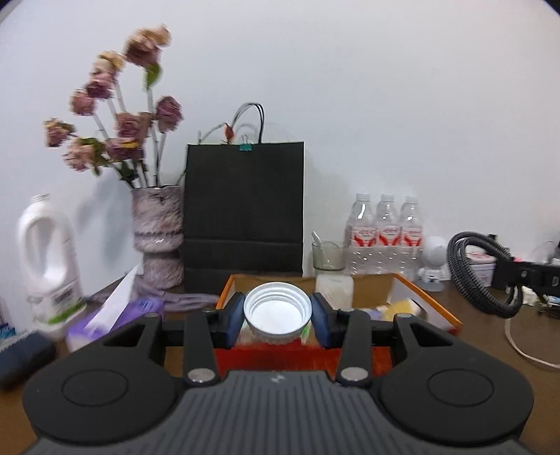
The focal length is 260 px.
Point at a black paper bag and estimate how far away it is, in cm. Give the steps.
Location: (243, 206)
Edges: (183, 209), (303, 211)
Size in pixels = √((303 − 183)² + (211 − 209)²) = 120 px
True size ≈ 24.6 cm
Depth = focal length × true size ÷ size in pixels = 260 × 24.6 ÷ 120 = 53.3 cm
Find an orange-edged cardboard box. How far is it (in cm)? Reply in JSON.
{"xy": [433, 302], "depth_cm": 34.5}
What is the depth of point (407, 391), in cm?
4.8
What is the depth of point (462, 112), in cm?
53.4
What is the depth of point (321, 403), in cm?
4.9
